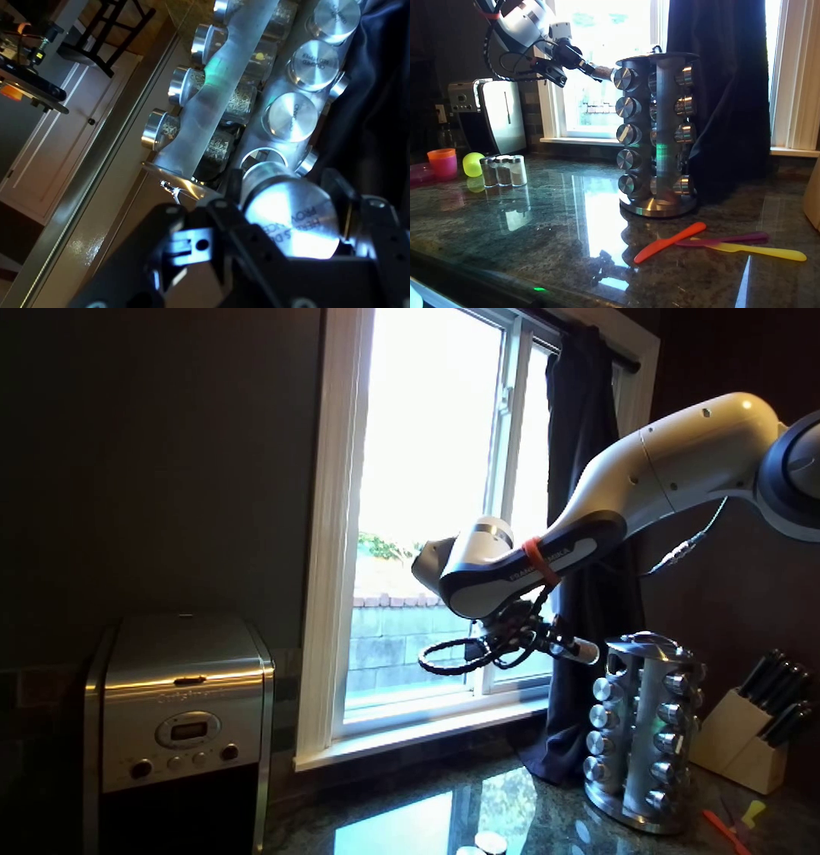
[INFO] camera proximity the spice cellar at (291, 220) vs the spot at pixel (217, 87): spice cellar at (291, 220)
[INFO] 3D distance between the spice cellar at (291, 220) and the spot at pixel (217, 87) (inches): 8.3
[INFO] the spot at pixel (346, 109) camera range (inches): 17.5
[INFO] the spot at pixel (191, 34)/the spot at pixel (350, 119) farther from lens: spot at pixel (191, 34)
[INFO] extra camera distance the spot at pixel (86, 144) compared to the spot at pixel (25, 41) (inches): 117.8
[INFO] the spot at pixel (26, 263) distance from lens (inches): 35.3
